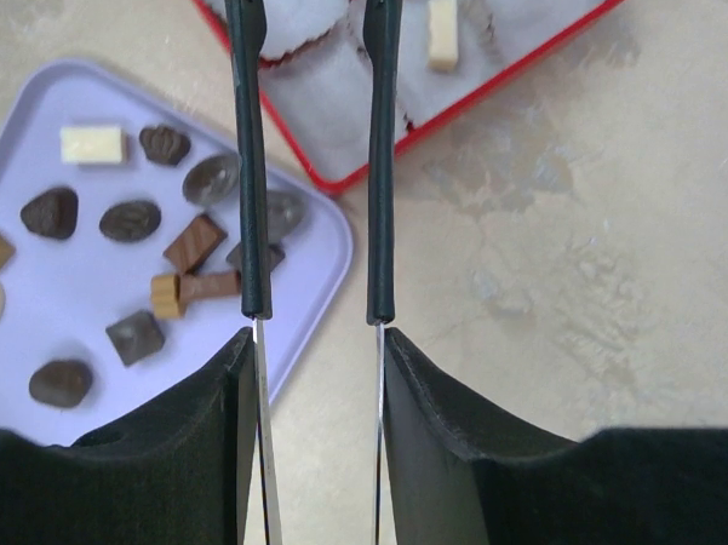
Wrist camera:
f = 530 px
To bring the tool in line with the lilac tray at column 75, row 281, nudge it left.
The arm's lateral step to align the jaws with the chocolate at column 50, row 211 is 16.2 centimeters to the left.
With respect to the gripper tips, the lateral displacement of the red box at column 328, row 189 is 0.3 centimeters to the right.
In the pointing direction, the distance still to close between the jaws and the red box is 12.3 centimeters.
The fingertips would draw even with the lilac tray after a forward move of 12.4 centimeters.
